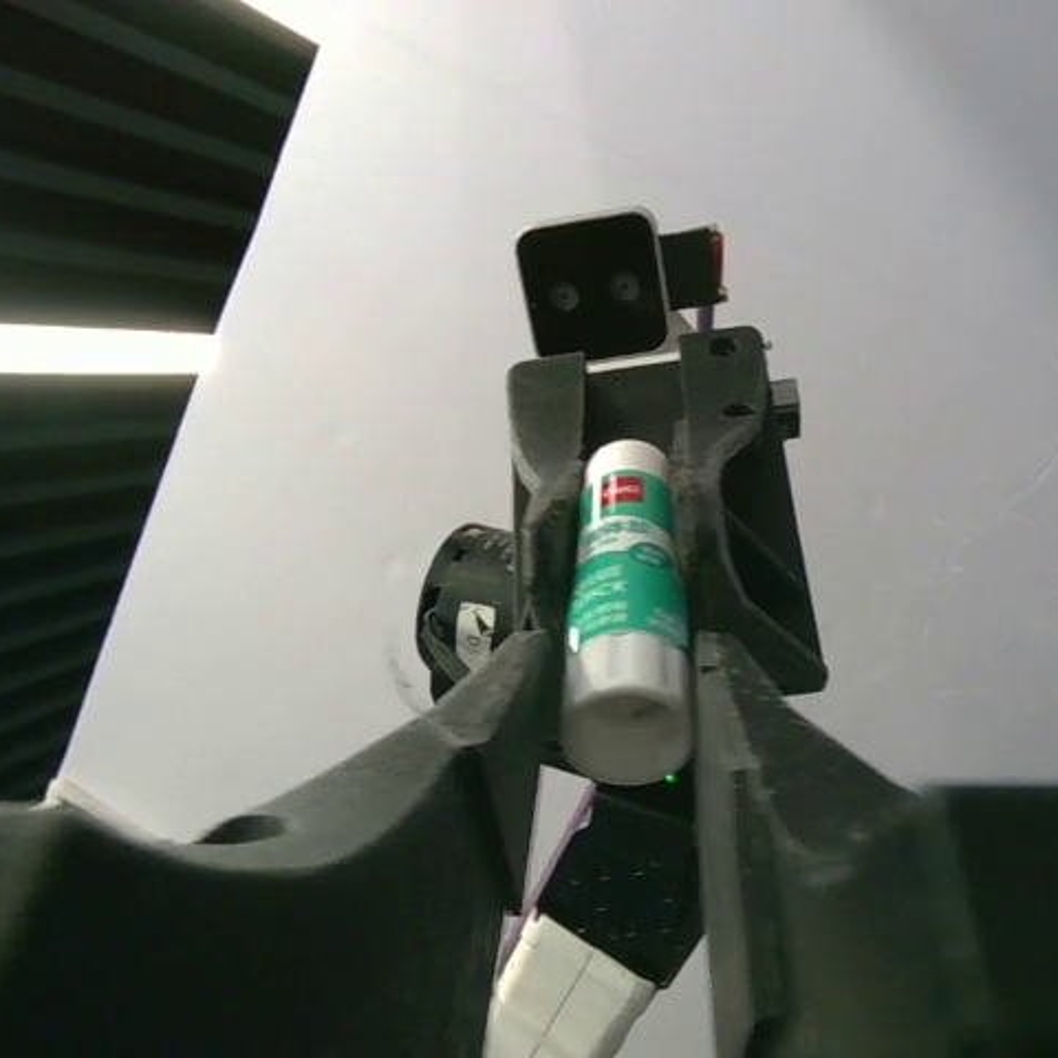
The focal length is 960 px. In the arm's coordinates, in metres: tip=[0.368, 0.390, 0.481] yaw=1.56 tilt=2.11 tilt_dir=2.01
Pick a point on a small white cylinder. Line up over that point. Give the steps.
Small white cylinder: at (627, 732)
Going straight down, the gripper lands at: (614, 651)
Gap right in the image ≈ -0.010 m
Gap up in the image ≈ -0.012 m
Image right, in the arm's axes = (cos(yaw), sin(yaw)) = (cos(1.56), sin(1.56)) = (0.011, 1.000)
Image up, in the arm's axes = (-sin(yaw), cos(yaw)) = (-1.000, 0.011)
Move = gap right × image right + gap up × image up = -0.010 × (0.011, 1.000) + (-0.012) × (-1.000, 0.011) = (0.012, -0.010) m
Target = tip + move = (0.368, 0.390) + (0.012, -0.010) = (0.380, 0.380) m
Distance to move = √(0.012² + (-0.010)²) = 0.016 m
Lined up to begin with (within 0.02 m)? 0.016 < 0.02, so yes
